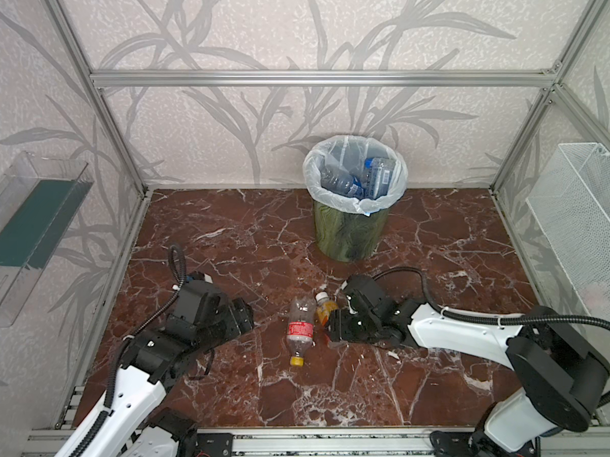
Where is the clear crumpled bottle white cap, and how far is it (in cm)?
(334, 177), 97.8 cm
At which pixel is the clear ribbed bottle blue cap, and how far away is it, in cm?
(380, 170), 91.3 cm
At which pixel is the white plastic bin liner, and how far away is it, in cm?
(354, 148), 98.8 cm
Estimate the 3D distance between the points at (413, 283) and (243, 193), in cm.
60.2
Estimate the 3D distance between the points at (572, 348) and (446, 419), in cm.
42.5
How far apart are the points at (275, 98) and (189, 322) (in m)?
0.690
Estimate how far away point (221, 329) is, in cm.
67.9
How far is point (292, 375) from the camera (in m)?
0.853
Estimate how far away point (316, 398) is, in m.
0.824
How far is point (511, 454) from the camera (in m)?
0.627
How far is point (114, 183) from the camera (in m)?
1.136
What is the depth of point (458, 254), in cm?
107.7
